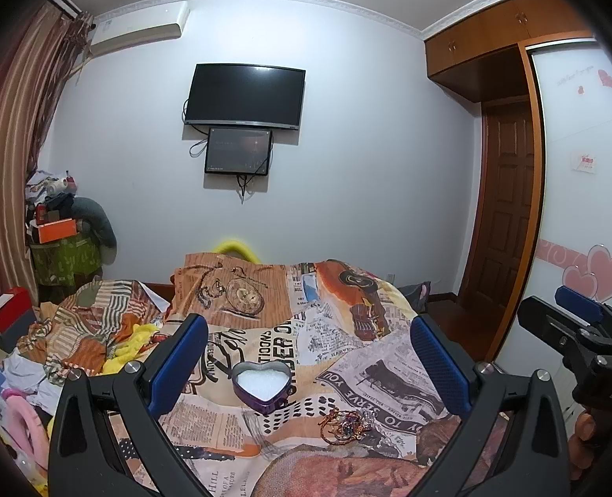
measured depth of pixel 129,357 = 37 cm
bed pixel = 348,320
